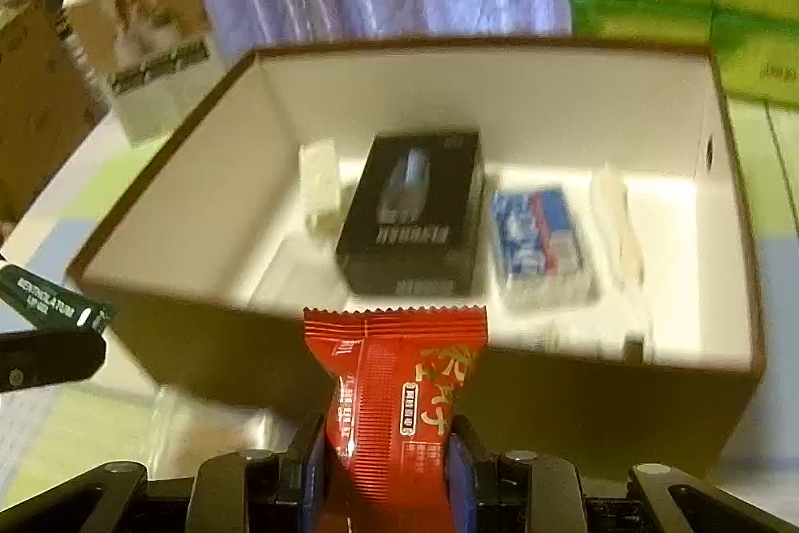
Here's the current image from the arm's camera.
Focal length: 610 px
After the wrist spins the camera 360 degrees about its viewing axis, where does the brown box @ 181,255 appear, left or right? Format: JSON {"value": "left"}
Which edge of the photo, left or right, is the brown box @ 181,255 nearer to? Format: JSON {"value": "left"}
